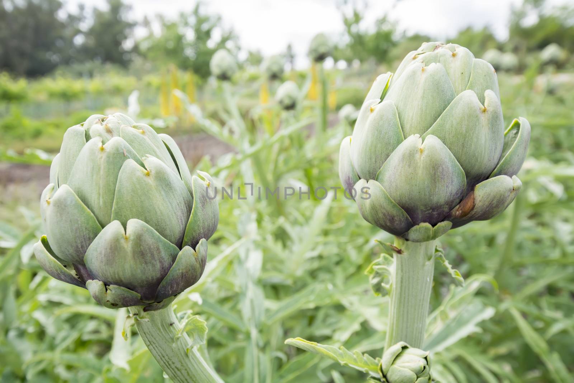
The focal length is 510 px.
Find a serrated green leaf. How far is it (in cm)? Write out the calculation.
Location: (339, 355)
Opposite edges: (286, 340), (378, 367)
Size in the image = sqrt((378 - 286)**2 + (367 - 340)**2) = 96 px
True size ~ 5.4 cm
Distance = focal length * true size / size in the image = 510 * 5.4 / 96 = 28.7 cm
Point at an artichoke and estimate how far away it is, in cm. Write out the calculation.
Location: (434, 146)
Opposite edges: (391, 232), (475, 60)
Size in the image = sqrt((475 - 391)**2 + (232 - 60)**2) = 191 px
True size ~ 9.8 cm
Distance = focal length * true size / size in the image = 510 * 9.8 / 191 = 26.2 cm
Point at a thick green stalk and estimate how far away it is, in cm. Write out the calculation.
Location: (410, 292)
Opposite edges: (404, 340), (417, 243)
Size in the image = sqrt((417 - 404)**2 + (340 - 243)**2) = 98 px
True size ~ 5.8 cm
Distance = focal length * true size / size in the image = 510 * 5.8 / 98 = 30.2 cm
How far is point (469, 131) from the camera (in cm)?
25.5
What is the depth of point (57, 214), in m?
0.252
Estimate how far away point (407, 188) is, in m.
0.259
